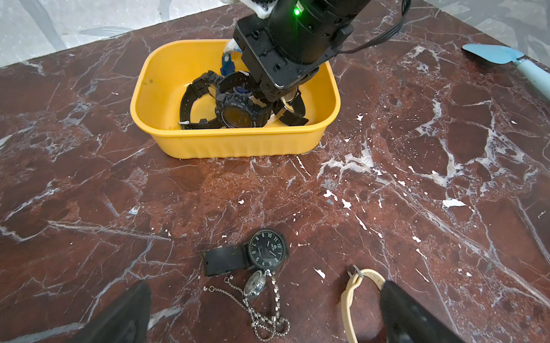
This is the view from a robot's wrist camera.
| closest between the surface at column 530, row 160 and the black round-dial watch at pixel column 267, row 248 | The black round-dial watch at pixel column 267, row 248 |
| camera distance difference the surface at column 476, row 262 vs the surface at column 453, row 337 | 18.6 centimeters |
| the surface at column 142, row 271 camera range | 22.8 centimeters |
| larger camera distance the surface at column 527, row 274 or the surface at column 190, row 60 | The surface at column 190, row 60 |
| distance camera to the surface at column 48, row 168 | 27.7 centimeters |
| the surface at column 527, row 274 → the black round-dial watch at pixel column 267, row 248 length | 27.8 centimeters |
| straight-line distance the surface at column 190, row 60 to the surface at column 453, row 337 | 37.5 centimeters |
